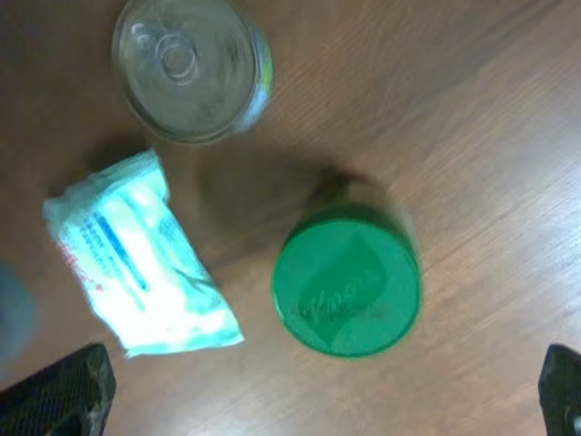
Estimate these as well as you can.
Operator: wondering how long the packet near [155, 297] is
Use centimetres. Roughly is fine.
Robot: It's 12 cm long.
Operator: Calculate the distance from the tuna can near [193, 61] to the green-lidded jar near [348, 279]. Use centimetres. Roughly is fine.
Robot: It comes to 13 cm.
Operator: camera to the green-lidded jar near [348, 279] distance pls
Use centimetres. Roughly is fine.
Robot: Roughly 18 cm.
